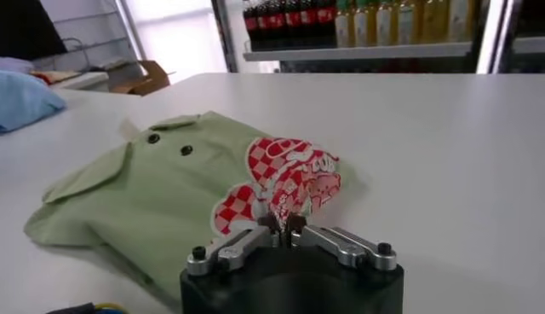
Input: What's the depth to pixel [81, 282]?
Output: Approximately 232 mm.
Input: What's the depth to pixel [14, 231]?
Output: Approximately 313 mm.
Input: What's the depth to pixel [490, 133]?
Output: Approximately 297 mm.
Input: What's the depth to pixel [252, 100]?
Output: Approximately 523 mm.
